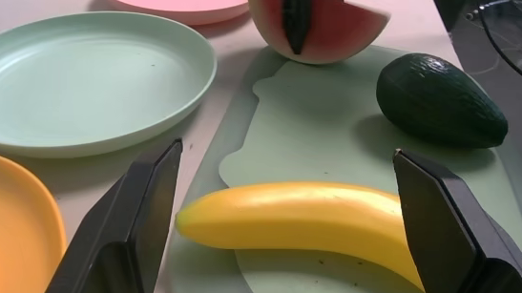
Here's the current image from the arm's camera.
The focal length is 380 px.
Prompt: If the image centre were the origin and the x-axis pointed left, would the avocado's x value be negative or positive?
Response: negative

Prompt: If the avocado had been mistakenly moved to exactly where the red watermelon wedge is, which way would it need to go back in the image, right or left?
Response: right

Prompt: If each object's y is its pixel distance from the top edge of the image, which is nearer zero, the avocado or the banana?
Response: the avocado

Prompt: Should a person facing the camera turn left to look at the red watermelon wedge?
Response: yes

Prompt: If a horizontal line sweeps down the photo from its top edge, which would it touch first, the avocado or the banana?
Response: the avocado

